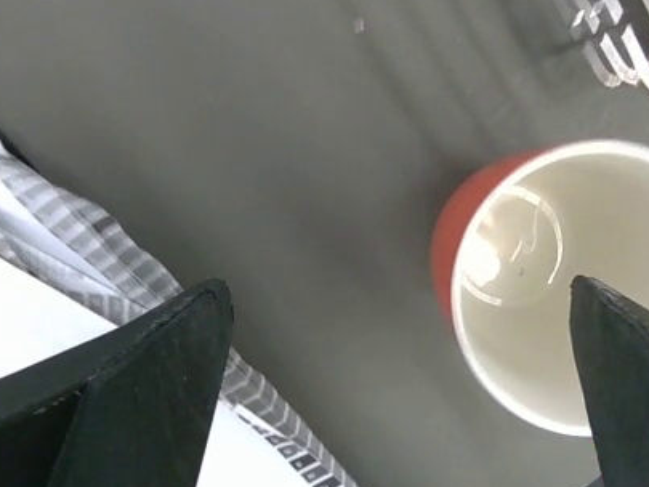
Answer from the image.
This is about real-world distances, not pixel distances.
The vector from the point at (350,76) to the point at (553,358) has a length of 13.8 cm.
The vector from the point at (616,388) to the point at (161,196) has a length of 20.2 cm.
The vector from the point at (311,370) to the point at (526,273) has a length of 10.3 cm.
